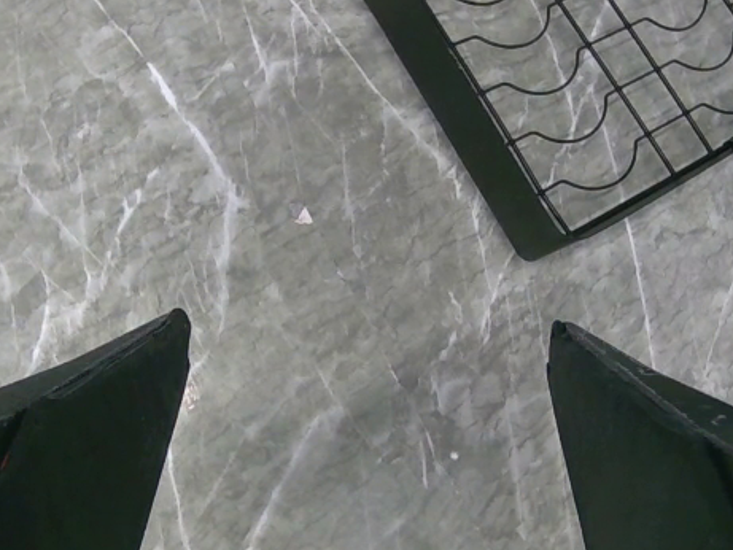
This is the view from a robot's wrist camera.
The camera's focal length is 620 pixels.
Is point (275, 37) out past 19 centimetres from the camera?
Yes.
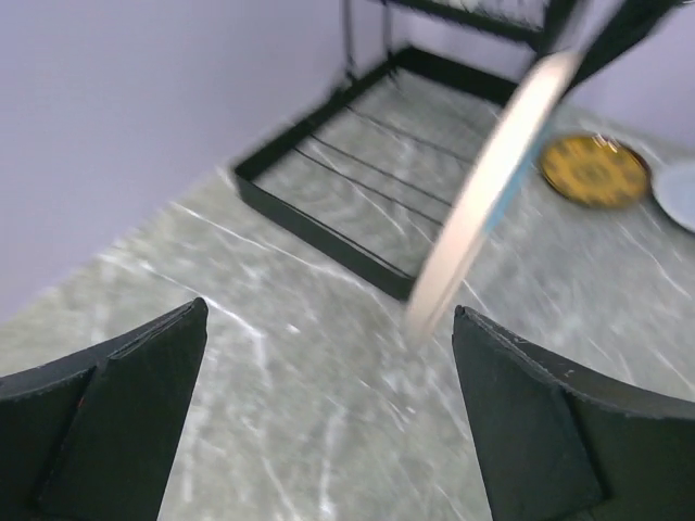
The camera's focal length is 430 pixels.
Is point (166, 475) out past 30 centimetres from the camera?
No.
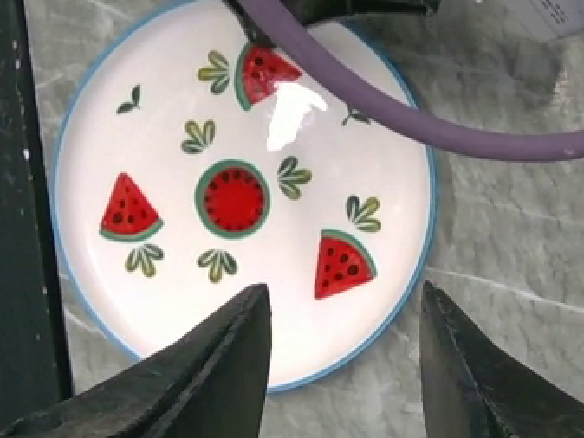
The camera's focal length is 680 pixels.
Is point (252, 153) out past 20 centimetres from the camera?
Yes.
